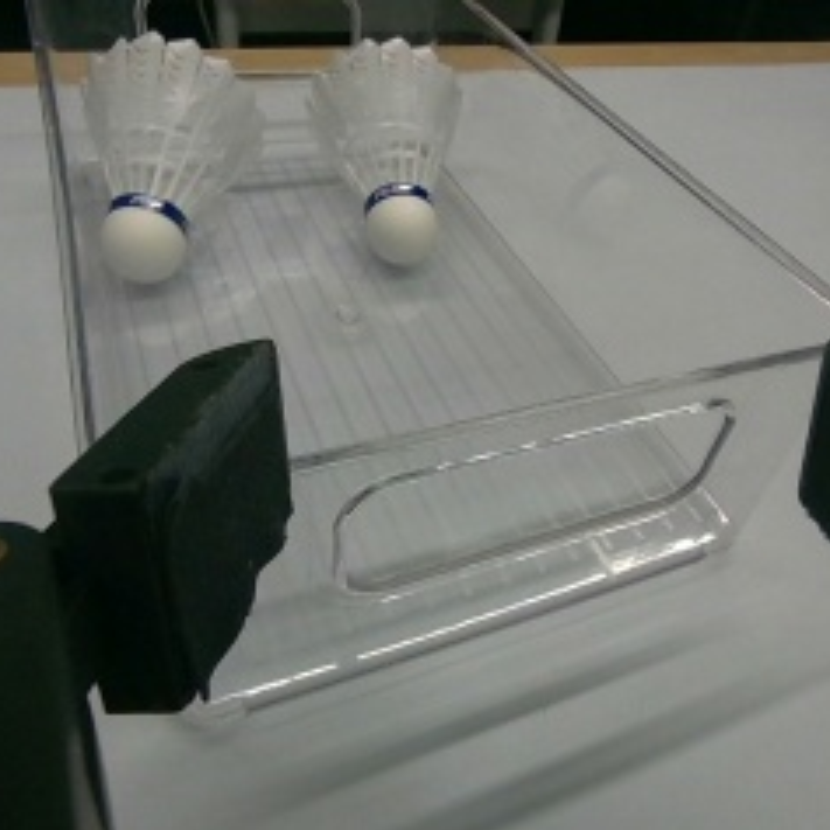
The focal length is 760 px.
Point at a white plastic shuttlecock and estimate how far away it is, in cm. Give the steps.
Pixel: (169, 110)
Edges: (101, 164), (258, 144)
Apparent span = sqrt((258 - 101)^2 + (164 - 144)^2) = 158 px
True span ≈ 5.5 cm
Depth = focal length * true span / apparent span = 760 * 5.5 / 158 = 26.5 cm
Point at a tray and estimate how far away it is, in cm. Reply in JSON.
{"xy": [534, 383], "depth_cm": 25.5}
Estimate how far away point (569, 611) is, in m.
0.194
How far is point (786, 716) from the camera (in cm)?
18.1
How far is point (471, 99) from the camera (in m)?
0.349
